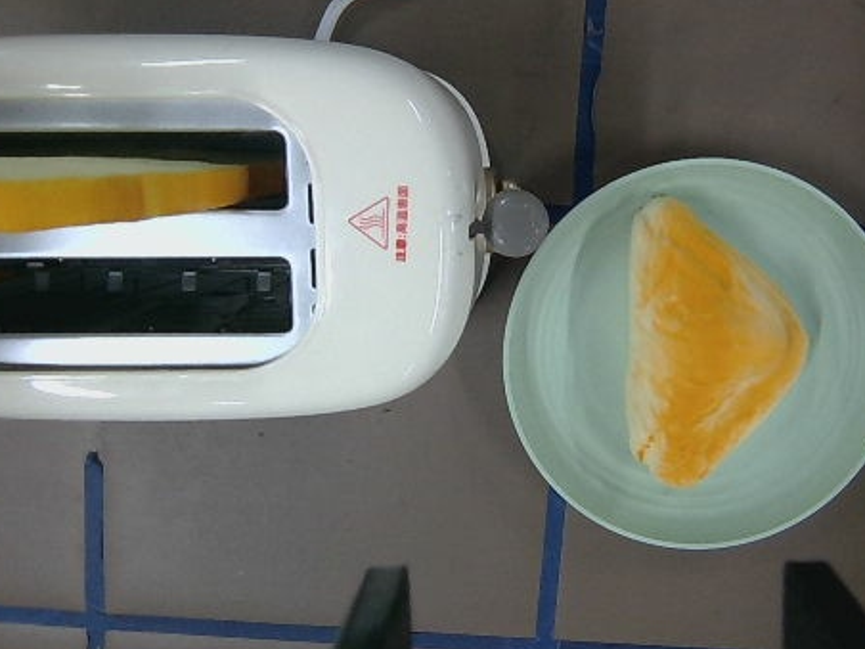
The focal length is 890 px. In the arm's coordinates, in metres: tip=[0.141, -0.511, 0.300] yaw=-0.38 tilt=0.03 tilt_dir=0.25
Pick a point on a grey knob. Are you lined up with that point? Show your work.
Grey knob: at (519, 217)
Where the gripper would land: (542, 351)
Gap right in the picture ~ -0.011 m
Gap up in the picture ~ 0.069 m
Picture right, in the arm's axes = (cos(yaw), sin(yaw)) = (cos(-0.38), sin(-0.38)) = (0.929, -0.371)
Picture up, in the arm's axes = (-sin(yaw), cos(yaw)) = (0.371, 0.929)
Move = gap right * picture right + gap up * picture up = -0.011 * (0.929, -0.371) + 0.069 * (0.371, 0.929) = (0.015, 0.068) m
Target = tip + move = (0.141, -0.511) + (0.015, 0.068) = (0.156, -0.443) m
Length of the move = sqrt(0.015**2 + 0.068**2) = 0.070 m
Lined up (within 0.02 m)? 0.070 >= 0.02, so no
